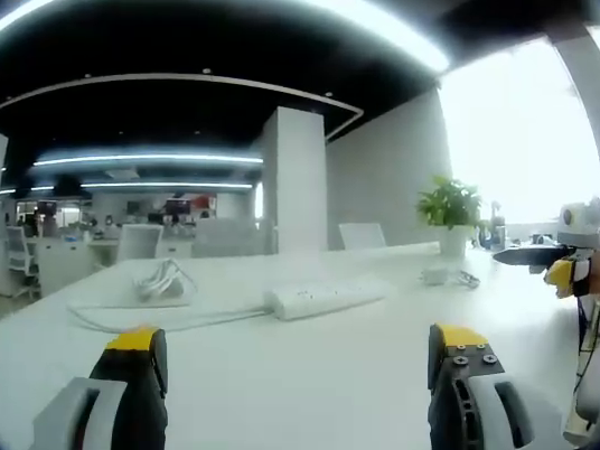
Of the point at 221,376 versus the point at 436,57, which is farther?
the point at 436,57

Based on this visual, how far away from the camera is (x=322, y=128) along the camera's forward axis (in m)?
3.32

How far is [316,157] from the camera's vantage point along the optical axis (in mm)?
3264

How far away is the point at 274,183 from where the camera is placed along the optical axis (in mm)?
3105

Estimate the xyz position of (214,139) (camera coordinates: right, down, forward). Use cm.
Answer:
(-157.4, -157.9, 396.8)

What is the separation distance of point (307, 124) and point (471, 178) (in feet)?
7.59

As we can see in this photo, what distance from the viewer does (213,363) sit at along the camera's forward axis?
0.18 metres

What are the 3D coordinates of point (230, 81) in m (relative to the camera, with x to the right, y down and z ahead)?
(-0.831, -1.730, 2.381)

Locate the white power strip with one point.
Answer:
(328,298)

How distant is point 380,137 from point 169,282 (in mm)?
3475

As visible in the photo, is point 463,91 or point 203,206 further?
point 203,206

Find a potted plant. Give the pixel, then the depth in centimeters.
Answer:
[448,215], 87.8 centimeters

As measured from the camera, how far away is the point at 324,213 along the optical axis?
331.2 centimetres

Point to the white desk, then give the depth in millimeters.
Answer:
(293, 386), 156 millimeters

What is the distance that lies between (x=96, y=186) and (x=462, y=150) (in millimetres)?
6543

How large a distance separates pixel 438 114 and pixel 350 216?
7.247 feet

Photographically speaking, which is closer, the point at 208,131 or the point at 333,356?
the point at 333,356

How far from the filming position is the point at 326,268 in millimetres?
747

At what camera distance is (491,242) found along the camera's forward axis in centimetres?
77.0

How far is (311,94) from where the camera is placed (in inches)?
111.21

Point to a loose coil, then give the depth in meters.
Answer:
[159, 281], 0.380 meters
